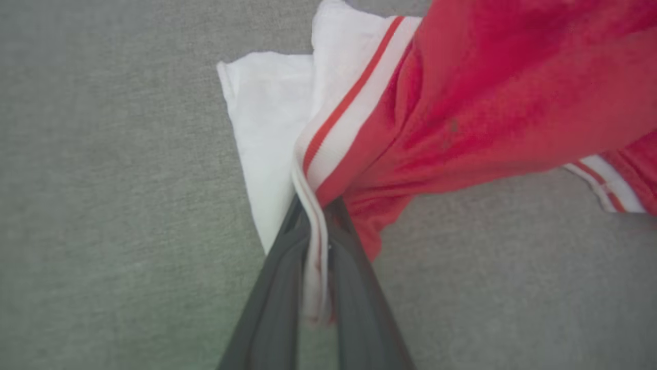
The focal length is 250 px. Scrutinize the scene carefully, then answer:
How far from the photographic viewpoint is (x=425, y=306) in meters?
0.109

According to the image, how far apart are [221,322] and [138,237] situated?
5.3 centimetres

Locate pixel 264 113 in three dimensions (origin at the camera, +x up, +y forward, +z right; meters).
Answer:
(0.032, 0.124, -0.031)

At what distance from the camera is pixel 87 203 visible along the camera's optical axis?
113 mm

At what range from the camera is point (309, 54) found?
13.5 cm

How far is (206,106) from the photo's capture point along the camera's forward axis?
0.128m

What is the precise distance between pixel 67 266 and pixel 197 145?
0.078 m

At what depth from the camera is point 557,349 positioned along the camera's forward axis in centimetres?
10.8

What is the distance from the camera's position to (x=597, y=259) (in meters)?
0.117

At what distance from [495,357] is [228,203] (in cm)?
13.8

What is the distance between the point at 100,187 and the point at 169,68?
0.232 feet

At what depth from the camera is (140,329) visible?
0.101m

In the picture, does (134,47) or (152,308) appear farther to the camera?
(134,47)

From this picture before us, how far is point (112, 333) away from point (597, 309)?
0.222 m

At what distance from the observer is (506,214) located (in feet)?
0.392

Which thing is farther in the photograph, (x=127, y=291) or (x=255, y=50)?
(x=255, y=50)

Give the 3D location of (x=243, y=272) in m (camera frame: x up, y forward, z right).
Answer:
(-0.041, 0.108, -0.036)

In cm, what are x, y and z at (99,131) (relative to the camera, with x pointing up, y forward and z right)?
(2.4, 12.3, -11.6)

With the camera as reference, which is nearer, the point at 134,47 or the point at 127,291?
the point at 127,291

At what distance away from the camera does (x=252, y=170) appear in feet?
0.365

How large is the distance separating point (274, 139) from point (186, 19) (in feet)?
0.335
